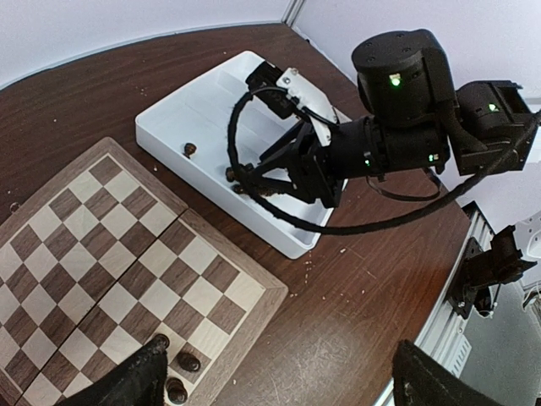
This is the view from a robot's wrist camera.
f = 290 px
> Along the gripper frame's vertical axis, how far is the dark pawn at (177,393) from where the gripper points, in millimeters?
116 millimeters down
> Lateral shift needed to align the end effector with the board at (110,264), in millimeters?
167 millimeters left
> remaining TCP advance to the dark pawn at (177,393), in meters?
0.043 meters
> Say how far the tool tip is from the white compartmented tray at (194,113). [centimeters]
38.3 centimeters
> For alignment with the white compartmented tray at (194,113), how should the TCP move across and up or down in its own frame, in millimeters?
129 millimeters left and 56 millimeters up
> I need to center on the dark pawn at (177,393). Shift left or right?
left
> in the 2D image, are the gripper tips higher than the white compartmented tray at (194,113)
no
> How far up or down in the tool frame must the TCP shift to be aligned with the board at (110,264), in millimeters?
61 millimeters down
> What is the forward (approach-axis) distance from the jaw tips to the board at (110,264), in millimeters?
136 millimeters
